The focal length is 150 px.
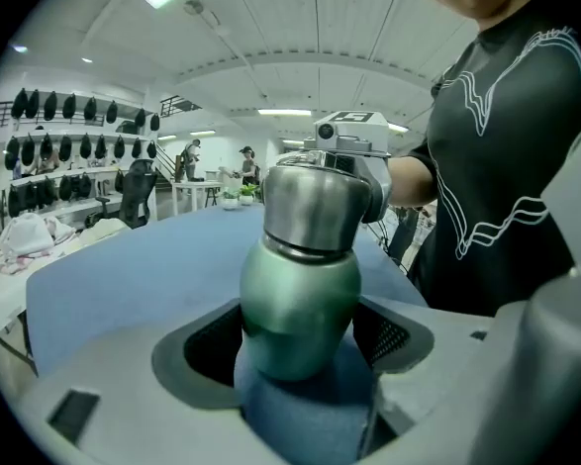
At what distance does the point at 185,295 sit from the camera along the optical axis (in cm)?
15.1

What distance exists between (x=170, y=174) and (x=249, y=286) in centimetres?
656.6

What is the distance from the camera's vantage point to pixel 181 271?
0.188 metres

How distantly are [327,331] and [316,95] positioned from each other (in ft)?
12.354

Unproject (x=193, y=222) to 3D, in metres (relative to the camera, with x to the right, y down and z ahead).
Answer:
(-0.274, -0.028, 0.381)

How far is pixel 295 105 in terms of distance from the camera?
2.941 m

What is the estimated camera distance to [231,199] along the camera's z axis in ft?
1.718

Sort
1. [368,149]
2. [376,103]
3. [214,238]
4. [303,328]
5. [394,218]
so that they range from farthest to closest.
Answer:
[376,103] > [394,218] > [214,238] > [368,149] > [303,328]

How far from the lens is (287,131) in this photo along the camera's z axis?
4.571 meters

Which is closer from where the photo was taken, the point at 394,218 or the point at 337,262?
the point at 337,262

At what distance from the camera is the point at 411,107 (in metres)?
1.860

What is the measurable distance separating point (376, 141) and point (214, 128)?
623.4cm

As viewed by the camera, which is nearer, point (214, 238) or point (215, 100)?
point (214, 238)

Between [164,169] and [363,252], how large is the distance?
6779 mm

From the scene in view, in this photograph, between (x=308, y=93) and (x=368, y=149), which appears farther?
(x=308, y=93)

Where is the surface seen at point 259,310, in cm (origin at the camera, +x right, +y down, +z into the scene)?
(-1.8, 4.6, 8.1)

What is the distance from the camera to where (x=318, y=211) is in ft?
0.218

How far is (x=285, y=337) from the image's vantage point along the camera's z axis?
7.9 centimetres

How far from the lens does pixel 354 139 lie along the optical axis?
0.137 metres

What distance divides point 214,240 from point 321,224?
0.287 m

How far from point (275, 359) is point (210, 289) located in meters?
0.122

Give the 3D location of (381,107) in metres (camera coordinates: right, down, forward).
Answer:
(1.915, -2.653, 2.252)

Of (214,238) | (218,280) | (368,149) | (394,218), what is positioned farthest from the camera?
(394,218)
